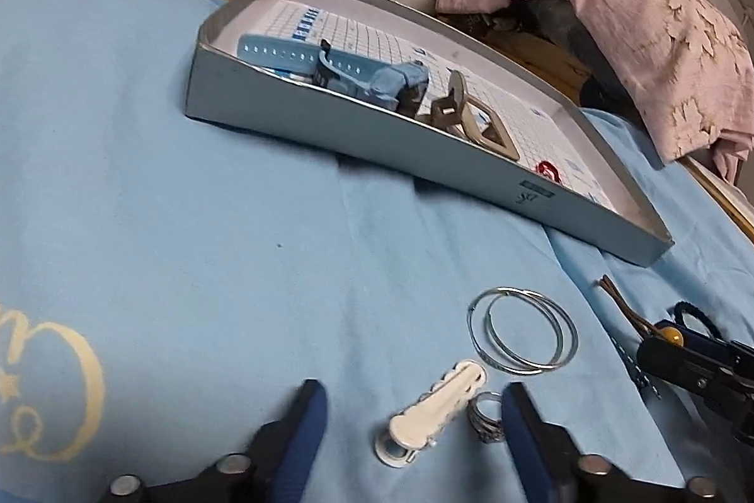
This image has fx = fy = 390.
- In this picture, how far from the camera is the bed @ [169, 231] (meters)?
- 0.110 m
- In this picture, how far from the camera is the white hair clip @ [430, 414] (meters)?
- 0.112 m
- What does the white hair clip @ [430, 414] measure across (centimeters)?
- 1.2 cm
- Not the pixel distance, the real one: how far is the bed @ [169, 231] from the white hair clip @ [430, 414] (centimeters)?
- 10.4 cm
